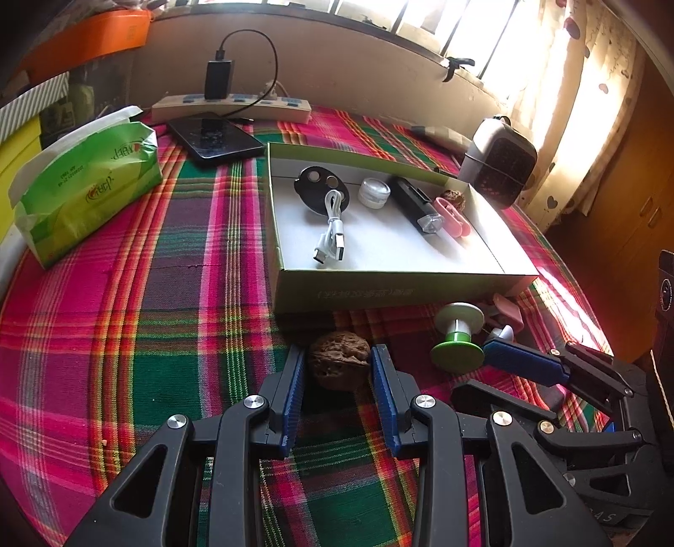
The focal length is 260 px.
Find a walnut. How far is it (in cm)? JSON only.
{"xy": [338, 357], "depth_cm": 11.0}
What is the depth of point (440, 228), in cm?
23.4
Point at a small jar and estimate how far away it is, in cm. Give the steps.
Position in the image: (373, 194)
Edges: (360, 186), (386, 200)
Size in pixels = √((386 − 360)² + (200 − 186)²) = 30 px
Real size ≈ 2.6 cm
Depth = focal length × real size / size in pixels = 260 × 2.6 / 30 = 22.5 cm
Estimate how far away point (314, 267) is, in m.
0.166
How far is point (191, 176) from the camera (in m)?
0.194
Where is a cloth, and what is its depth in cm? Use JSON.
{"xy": [155, 322], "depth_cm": 11.5}
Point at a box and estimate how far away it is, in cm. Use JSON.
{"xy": [492, 264], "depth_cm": 24.0}
